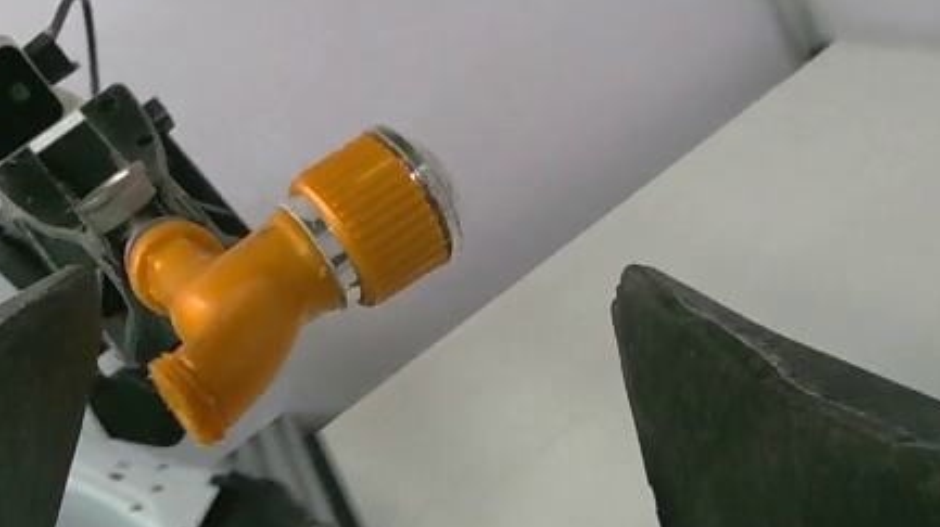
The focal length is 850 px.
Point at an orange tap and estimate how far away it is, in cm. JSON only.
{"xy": [367, 224], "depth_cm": 18.7}
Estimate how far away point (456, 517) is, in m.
0.656
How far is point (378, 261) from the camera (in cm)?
18.8
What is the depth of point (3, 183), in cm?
33.0
